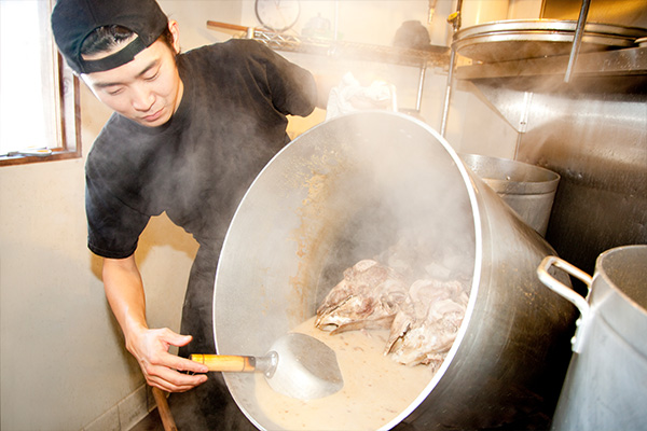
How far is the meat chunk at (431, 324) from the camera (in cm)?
111.8
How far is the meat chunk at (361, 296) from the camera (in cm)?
127.8
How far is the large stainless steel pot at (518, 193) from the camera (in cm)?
129.3
